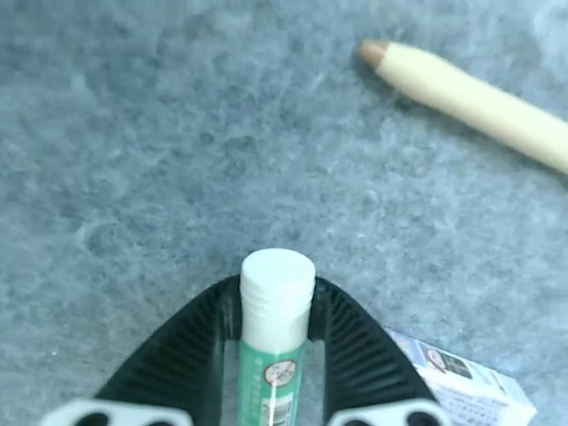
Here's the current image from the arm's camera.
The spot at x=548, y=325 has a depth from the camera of 13.6cm.
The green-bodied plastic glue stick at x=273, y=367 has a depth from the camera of 11.5cm.
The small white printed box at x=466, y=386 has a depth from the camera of 12.7cm.
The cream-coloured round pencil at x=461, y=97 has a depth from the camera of 10.0cm.
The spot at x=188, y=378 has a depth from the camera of 8.6cm.
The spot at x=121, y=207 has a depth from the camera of 12.3cm.
